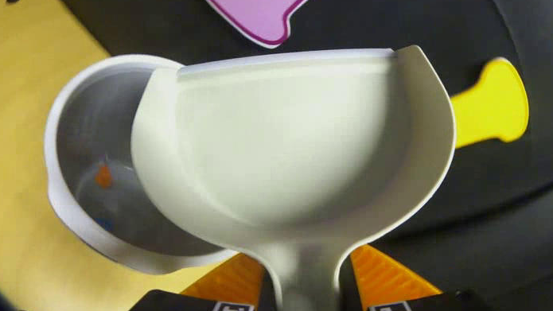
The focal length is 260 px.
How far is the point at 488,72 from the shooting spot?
0.266 meters

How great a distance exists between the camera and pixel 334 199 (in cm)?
15.6

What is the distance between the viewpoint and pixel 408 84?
0.159 m

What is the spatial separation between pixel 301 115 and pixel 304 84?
2.6cm

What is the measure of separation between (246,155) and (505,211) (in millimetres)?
635

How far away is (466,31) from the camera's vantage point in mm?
244

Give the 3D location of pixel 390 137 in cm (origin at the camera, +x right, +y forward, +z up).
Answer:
(7.7, 16.1, 1.3)

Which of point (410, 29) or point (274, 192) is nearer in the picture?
point (274, 192)

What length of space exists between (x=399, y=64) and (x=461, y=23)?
0.221 m

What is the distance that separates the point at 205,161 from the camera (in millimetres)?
171

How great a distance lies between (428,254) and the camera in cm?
47.4

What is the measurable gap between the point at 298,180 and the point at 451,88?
31.0cm

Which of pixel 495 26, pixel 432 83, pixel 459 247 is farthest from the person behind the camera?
pixel 459 247

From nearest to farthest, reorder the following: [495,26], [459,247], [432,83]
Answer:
1. [432,83]
2. [495,26]
3. [459,247]

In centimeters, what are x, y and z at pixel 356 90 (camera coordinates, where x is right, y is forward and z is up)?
(5.5, 16.6, 5.1)

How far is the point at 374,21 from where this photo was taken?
0.277 metres

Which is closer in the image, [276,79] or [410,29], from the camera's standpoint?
[276,79]

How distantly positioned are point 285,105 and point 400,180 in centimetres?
9.6

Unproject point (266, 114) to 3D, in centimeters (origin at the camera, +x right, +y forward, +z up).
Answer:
(-0.7, 17.2, 3.1)

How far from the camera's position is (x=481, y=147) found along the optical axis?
344 mm

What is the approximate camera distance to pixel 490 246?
414 millimetres

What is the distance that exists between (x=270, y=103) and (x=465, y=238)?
584mm

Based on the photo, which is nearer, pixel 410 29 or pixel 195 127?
pixel 195 127
